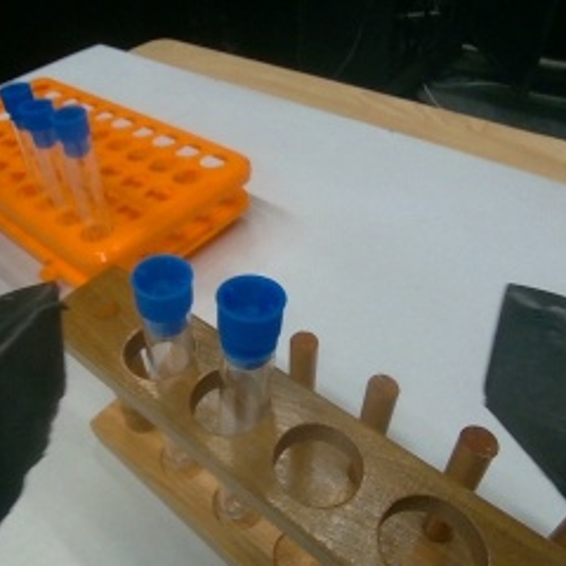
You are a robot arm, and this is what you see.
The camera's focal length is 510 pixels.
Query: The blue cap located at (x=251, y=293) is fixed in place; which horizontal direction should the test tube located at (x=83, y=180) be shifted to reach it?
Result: right
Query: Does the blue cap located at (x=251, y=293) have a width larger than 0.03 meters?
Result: no
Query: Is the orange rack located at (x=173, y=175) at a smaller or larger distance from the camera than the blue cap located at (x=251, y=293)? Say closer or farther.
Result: farther
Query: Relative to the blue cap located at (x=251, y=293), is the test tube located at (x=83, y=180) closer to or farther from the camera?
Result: farther
